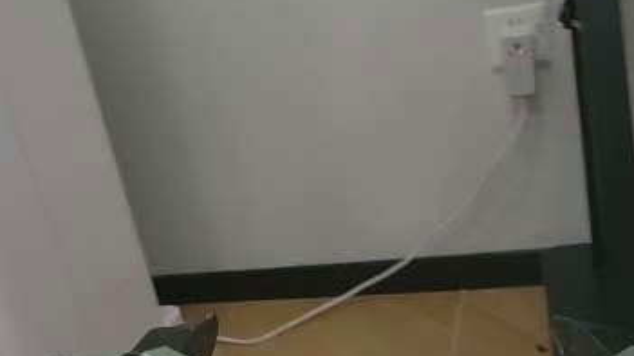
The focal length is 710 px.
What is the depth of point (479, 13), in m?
0.990
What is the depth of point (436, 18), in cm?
100.7
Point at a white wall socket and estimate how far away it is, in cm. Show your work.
Pixel: (528, 18)
Endpoints: (486, 40), (552, 30)
Size in pixels = √((552 - 486)² + (40 - 30)²) = 67 px
Actual size ≈ 9.0 cm
Distance from the camera = focal length × actual size / size in pixels = 710 × 9.0 / 67 = 95.4 cm
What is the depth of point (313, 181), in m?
1.141
